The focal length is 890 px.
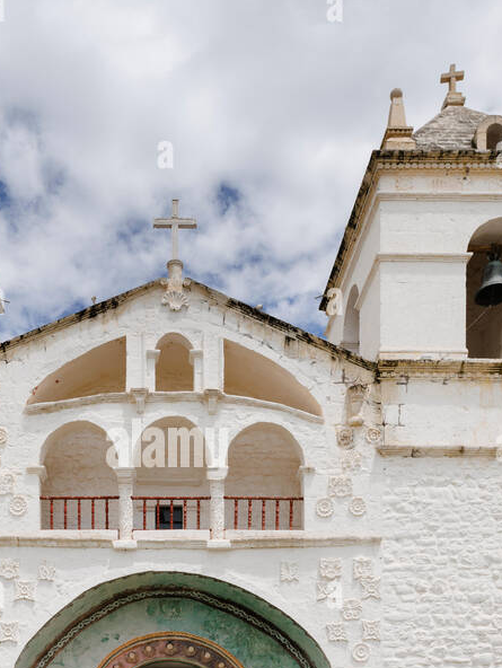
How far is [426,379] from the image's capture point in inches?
560

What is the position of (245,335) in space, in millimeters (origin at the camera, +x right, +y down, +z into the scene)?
(-102, 60, 14320)

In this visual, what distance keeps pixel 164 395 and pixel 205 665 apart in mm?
4250

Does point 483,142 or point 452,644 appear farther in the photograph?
point 483,142

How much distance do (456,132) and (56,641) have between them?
422 inches

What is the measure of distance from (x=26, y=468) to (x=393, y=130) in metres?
8.09

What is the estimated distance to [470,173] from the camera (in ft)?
50.4

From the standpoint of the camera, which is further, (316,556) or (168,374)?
(168,374)

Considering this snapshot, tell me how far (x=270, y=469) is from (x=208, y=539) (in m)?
2.34

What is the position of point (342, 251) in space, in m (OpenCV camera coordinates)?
(1.73, -1.51, 18.00)

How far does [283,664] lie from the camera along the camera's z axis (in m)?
13.3

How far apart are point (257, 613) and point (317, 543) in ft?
4.75

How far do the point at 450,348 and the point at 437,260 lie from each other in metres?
1.45

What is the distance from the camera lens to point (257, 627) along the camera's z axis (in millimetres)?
13384

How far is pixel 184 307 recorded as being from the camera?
14186 millimetres

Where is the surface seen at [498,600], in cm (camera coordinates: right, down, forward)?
(373, 401, 1327)

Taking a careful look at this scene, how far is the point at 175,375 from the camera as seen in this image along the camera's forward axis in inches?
632

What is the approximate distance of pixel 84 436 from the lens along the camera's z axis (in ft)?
48.5

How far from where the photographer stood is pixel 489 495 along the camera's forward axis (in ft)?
45.1

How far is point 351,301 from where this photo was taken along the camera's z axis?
57.5 feet
